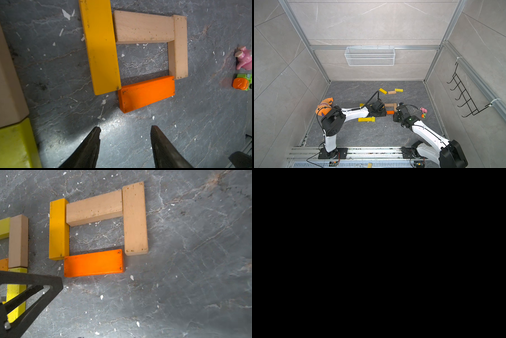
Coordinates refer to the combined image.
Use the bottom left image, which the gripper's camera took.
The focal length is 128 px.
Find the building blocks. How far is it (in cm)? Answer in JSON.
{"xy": [94, 208], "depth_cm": 18.8}
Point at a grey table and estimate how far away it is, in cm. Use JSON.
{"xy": [210, 295], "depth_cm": 14.7}
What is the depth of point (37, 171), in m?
0.25
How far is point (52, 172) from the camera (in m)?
0.24
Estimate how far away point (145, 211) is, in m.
0.17
